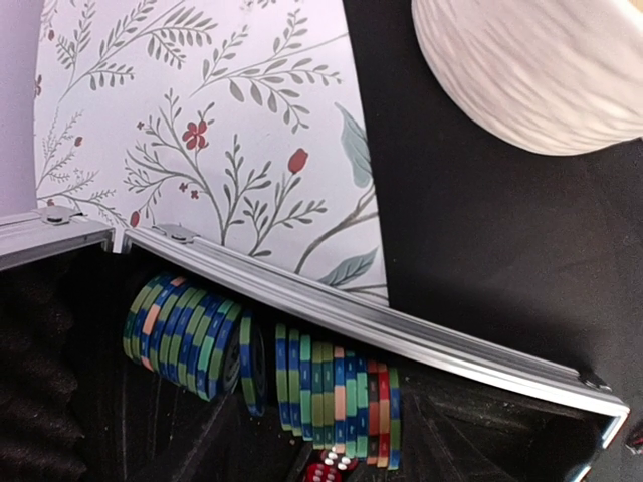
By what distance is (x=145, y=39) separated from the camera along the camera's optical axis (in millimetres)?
136

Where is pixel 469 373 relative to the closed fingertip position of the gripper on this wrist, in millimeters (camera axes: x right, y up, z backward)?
(46, 9, 0)

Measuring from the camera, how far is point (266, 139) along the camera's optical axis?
0.130 meters

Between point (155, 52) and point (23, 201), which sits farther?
point (23, 201)

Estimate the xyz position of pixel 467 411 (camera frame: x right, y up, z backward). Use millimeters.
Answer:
(63, -74, -123)

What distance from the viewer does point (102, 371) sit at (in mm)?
114

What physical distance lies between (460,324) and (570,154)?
0.251ft

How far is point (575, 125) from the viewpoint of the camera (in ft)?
0.228

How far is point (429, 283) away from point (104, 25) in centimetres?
21.1

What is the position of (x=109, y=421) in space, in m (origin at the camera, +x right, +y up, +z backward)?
(-0.095, -0.084, -0.120)

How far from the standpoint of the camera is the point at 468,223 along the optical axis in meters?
0.118

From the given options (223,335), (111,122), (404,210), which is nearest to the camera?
(223,335)

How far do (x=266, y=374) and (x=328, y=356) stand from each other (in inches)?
1.18

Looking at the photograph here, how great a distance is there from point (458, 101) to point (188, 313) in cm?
11.6

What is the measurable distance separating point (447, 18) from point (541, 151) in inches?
2.27

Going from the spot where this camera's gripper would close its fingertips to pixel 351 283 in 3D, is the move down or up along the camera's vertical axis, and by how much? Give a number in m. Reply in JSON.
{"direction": "up", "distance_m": 0.034}

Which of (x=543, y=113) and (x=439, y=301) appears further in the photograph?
(x=439, y=301)

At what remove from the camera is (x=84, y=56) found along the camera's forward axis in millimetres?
145

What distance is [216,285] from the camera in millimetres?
115

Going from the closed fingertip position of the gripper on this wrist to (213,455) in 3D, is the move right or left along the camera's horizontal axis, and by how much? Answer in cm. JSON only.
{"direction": "left", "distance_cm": 2.7}

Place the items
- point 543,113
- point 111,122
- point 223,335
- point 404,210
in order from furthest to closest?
point 111,122, point 404,210, point 223,335, point 543,113

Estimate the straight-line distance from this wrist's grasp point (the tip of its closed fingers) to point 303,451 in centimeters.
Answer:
5.1

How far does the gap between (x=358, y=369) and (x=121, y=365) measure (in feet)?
0.305

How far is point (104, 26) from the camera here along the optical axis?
141mm

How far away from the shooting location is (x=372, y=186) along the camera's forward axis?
124mm

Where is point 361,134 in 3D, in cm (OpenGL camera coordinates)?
(1.6, 3.8, -12.3)

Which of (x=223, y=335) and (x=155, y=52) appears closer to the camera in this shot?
(x=223, y=335)
